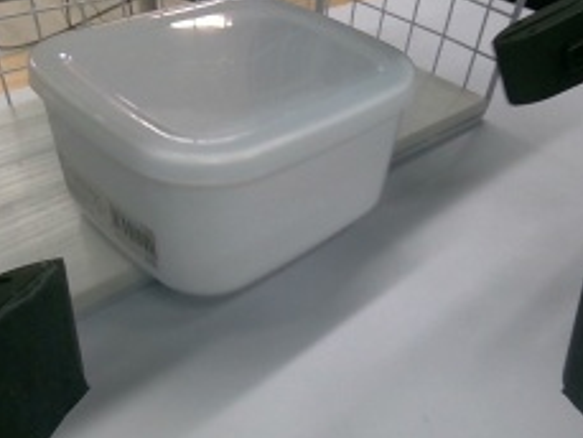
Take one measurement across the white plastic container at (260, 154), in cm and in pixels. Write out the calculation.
Real size ~ 13.7 cm
Opposite edges: (67, 181), (406, 103)
Size in pixels = sqrt((406 - 67)**2 + (181 - 103)**2) = 348 px
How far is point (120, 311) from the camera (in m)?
0.222
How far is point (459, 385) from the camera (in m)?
0.210
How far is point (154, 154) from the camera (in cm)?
16.8
